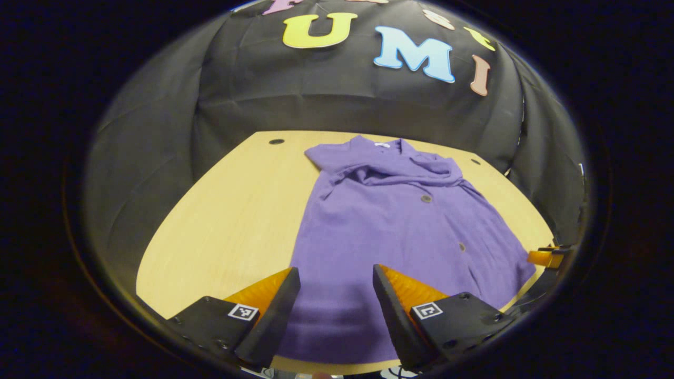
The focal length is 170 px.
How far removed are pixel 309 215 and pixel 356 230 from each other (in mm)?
87

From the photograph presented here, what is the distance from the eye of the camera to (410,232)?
0.27 m

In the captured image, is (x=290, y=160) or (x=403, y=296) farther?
(x=290, y=160)

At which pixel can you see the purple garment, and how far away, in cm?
(400, 231), 27.2 cm

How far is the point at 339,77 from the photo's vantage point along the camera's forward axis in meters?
0.58

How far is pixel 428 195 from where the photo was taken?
35.5 cm

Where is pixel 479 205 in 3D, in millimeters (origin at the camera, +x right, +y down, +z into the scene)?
(382, 35, 327)

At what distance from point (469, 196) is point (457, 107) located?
0.50 m

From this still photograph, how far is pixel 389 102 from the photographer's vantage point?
616 millimetres

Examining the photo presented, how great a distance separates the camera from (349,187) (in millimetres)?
367

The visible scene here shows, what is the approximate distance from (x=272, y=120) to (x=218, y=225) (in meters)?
0.68

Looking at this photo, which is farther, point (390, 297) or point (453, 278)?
point (453, 278)

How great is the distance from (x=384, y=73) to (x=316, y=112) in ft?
1.26

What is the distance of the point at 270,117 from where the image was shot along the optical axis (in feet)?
2.35

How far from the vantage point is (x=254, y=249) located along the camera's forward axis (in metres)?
0.23

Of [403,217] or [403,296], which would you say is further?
[403,217]

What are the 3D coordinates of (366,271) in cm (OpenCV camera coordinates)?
(4.1, 12.3, 20.8)

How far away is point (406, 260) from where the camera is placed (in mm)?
225
